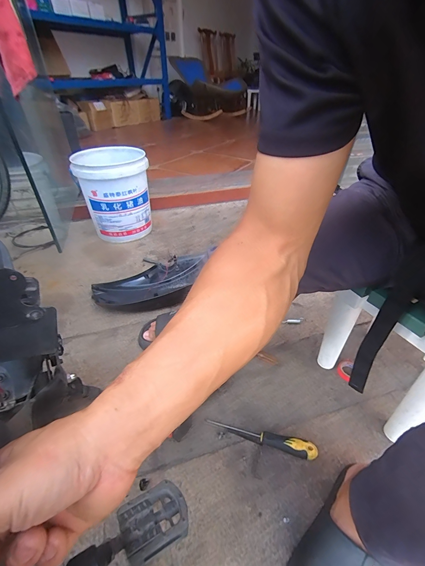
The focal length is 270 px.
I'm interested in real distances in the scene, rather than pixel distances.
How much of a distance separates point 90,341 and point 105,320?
0.079 meters

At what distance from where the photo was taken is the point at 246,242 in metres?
0.257

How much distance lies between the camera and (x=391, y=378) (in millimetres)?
664

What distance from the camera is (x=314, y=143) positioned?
0.665ft

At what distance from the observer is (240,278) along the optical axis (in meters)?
0.239

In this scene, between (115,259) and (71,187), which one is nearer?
(115,259)

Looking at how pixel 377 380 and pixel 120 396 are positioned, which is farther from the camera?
pixel 377 380

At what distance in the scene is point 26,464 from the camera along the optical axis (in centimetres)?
15.5

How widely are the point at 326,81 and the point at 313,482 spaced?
0.615 meters

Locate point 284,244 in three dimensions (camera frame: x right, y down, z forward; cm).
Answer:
(6.8, -3.6, 25.6)

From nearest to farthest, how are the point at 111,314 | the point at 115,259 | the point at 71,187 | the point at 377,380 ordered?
the point at 377,380 < the point at 111,314 < the point at 115,259 < the point at 71,187

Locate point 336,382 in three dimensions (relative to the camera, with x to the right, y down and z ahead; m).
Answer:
(0.307, 0.245, 0.661)

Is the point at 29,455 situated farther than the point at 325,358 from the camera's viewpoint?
No

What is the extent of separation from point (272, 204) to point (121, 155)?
1160 mm

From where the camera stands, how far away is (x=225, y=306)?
0.227 m

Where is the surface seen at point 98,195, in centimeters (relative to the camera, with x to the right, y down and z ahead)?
(-43.8, -33.5, 102.8)

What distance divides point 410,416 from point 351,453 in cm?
14.2

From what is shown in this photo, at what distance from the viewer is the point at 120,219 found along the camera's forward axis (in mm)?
1100

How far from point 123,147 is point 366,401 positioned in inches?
50.19

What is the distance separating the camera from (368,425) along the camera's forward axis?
58.1cm

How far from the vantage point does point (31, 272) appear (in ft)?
3.295

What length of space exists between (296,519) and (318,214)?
1.699 ft

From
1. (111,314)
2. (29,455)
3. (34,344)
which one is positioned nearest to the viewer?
(29,455)
